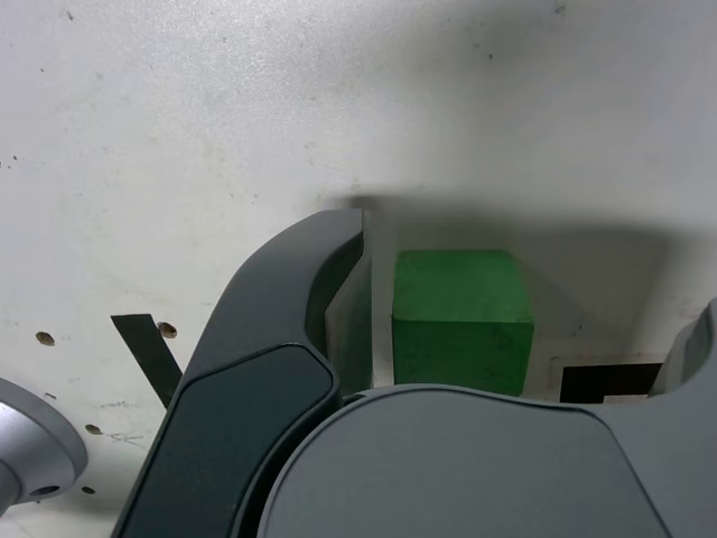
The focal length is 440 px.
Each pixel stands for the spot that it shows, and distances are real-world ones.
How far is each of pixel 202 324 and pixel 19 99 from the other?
101mm

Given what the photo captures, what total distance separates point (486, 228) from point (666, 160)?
0.174 ft

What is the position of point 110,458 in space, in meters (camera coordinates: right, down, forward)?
(-0.147, 0.114, 0.260)

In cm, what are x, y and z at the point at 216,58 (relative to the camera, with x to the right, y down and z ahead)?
(-3.9, -6.0, 12.4)

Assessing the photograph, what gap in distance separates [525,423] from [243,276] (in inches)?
2.38

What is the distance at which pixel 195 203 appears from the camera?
153 mm

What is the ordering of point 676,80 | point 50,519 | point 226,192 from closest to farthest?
point 676,80 → point 226,192 → point 50,519

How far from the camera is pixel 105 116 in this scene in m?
0.14

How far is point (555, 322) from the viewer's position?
161mm

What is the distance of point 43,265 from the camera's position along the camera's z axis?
17.8cm

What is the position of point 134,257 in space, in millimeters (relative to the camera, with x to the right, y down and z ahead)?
(-86, -5, 170)

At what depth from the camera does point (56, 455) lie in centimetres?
23.7

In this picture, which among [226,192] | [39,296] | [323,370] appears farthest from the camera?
[39,296]

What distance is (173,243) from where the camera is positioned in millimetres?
164

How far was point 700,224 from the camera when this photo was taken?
0.440 feet

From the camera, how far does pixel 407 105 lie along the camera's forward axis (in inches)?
4.91

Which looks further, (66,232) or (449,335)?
(66,232)

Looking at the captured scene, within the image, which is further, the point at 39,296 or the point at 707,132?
the point at 39,296

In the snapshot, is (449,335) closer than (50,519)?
Yes

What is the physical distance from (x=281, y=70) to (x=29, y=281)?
147 mm

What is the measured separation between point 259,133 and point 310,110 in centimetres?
1.8

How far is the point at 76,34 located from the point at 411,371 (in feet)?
0.45

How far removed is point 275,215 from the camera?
0.497 ft
